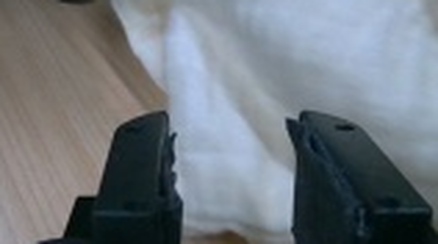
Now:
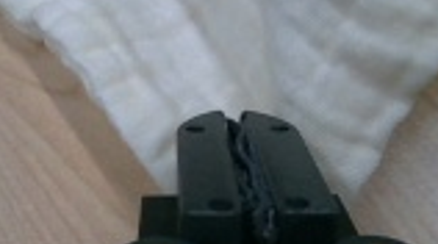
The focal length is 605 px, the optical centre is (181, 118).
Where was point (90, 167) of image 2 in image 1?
out of view
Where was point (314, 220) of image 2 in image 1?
on the gripper
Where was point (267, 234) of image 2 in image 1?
on the gripper
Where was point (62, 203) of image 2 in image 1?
out of view
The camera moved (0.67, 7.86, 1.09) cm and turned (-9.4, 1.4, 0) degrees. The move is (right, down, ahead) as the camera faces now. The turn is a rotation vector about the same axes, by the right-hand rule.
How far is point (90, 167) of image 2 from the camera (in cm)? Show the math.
In image 1: out of view, so can't triangulate
Estimated depth ≈ 12.0 cm
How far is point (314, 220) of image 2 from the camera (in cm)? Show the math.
In image 1: it moves with the camera, so can't triangulate
Estimated depth ≈ 7.2 cm
